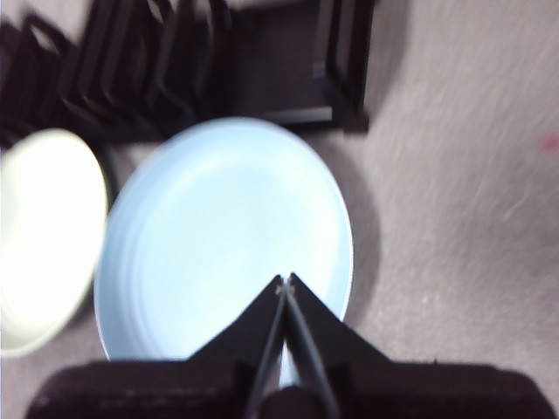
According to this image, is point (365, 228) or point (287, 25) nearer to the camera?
point (365, 228)

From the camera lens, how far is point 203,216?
308 millimetres

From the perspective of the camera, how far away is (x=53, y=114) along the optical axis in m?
0.395

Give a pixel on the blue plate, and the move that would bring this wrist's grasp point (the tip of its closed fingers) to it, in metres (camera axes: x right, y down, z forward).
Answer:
(223, 236), offset (-0.047, -0.005, 0.161)

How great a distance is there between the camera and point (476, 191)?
0.224 metres

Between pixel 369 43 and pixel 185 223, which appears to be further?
pixel 185 223

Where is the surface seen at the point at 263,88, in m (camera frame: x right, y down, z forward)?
(-0.018, -0.093, 0.305)

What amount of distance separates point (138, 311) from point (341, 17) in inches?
9.86

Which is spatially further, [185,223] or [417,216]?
[185,223]

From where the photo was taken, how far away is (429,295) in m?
0.222

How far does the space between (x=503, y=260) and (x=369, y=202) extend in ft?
0.264

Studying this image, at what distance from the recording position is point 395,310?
22.8 cm

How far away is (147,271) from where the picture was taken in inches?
12.41

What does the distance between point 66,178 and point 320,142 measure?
10.33 inches

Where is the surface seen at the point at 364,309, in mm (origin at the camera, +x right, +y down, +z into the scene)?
(47, 61, 236)

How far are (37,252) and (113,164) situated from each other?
11.2 centimetres

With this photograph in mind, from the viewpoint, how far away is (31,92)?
0.369m

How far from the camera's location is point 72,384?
5.4cm
